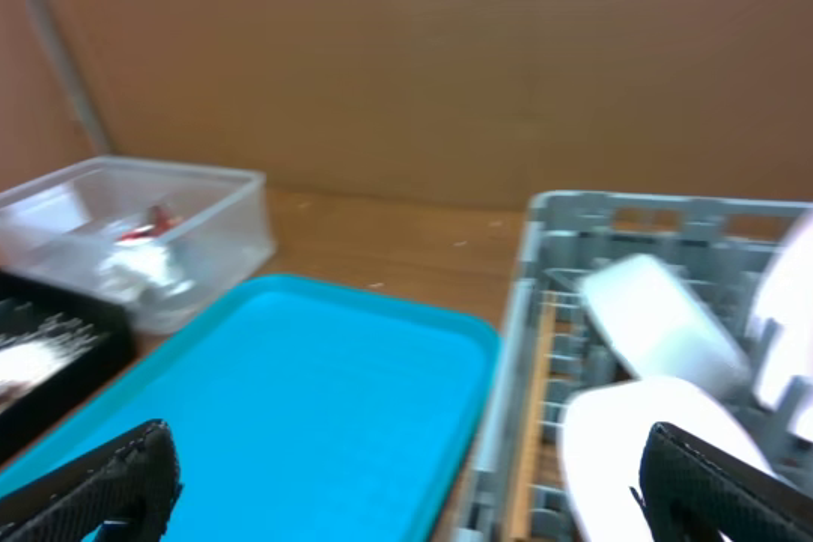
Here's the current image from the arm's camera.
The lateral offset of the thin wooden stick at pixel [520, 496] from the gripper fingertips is 7 centimetres right.
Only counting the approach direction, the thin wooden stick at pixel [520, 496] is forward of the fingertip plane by 14 centimetres.
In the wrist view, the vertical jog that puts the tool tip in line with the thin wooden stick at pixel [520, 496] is 18 centimetres down.
